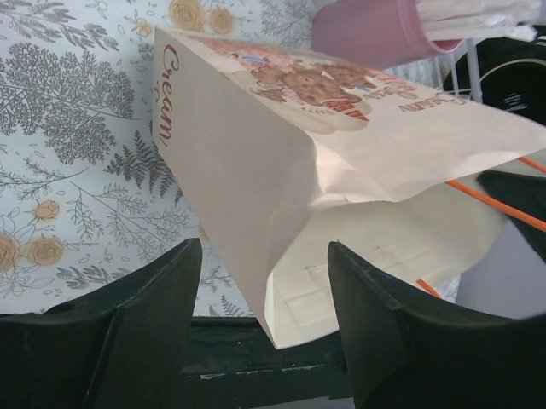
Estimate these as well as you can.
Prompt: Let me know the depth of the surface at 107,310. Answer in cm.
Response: 7.1 cm

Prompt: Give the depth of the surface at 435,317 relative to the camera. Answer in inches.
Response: 2.7 in

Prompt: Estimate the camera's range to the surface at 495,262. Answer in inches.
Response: 29.3 in

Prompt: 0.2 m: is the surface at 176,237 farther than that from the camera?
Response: yes

